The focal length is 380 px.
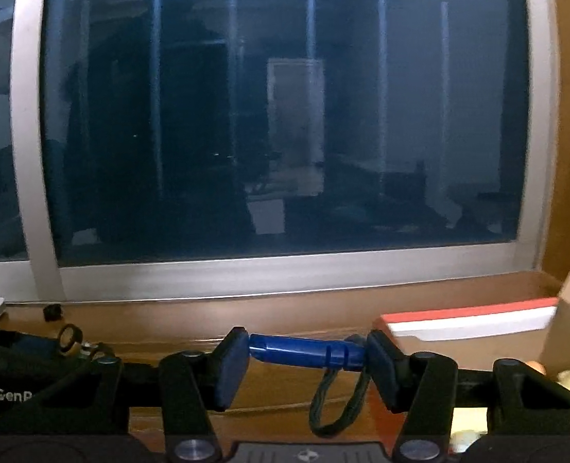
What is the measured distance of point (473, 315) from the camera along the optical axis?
1.198 feet

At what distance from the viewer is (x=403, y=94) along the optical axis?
434 millimetres

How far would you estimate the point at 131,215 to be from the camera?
43.4 cm

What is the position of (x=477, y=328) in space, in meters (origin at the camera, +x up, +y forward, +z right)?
(-0.104, 0.369, 0.207)

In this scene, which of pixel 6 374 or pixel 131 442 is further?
pixel 6 374

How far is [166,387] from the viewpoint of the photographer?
79 mm

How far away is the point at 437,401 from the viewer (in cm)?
6.9

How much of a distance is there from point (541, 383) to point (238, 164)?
15.76 inches

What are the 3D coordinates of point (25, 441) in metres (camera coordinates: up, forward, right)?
(-0.036, 0.048, -0.046)

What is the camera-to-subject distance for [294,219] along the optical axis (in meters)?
0.461

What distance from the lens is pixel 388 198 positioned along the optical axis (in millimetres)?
467

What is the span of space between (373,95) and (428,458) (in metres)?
0.438

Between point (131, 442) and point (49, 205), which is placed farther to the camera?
point (49, 205)

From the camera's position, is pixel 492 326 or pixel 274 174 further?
pixel 274 174

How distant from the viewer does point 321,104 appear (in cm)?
42.8

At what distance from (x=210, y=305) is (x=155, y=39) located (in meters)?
0.318

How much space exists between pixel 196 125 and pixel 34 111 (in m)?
0.205

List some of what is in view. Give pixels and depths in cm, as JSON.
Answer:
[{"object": "red box", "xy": [465, 318], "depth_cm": 36.5}, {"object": "blue cylinder", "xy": [305, 351], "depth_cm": 13.7}]
